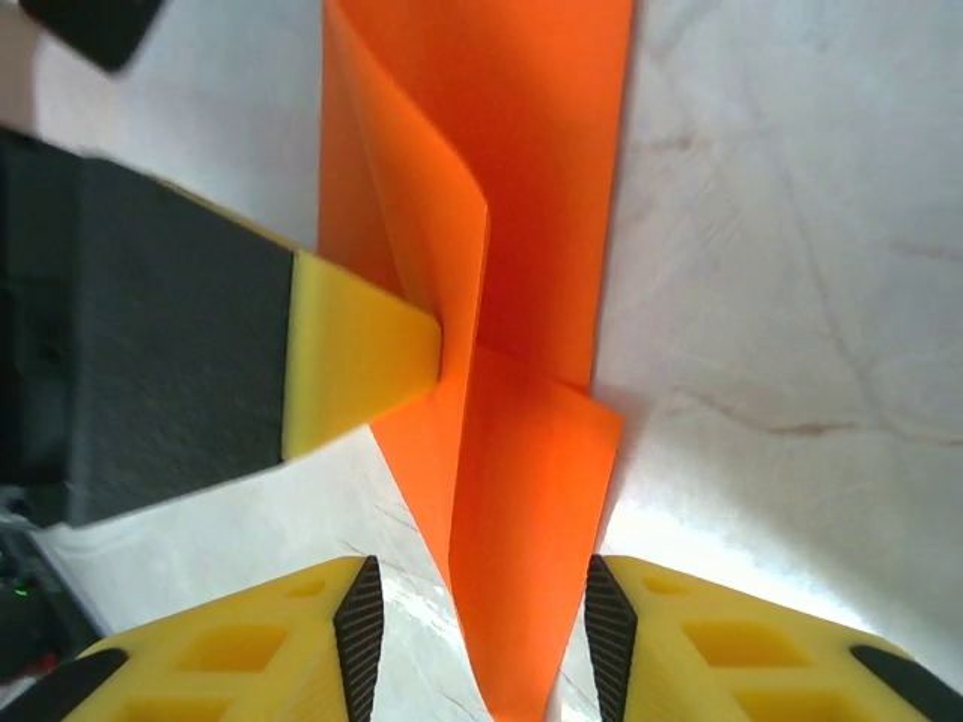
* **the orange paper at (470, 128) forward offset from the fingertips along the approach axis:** 3.0 in.
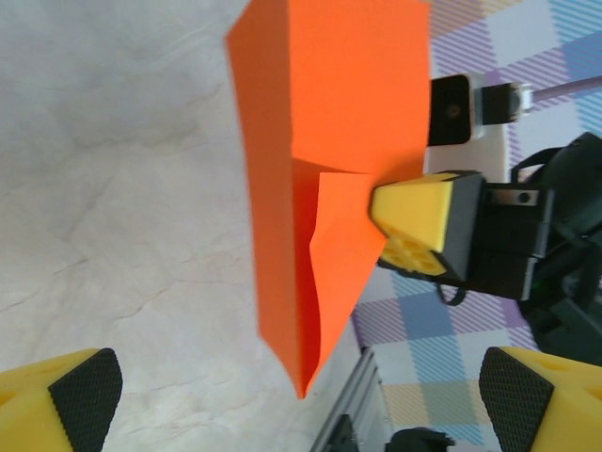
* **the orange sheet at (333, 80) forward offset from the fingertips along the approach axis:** 3.8 in.
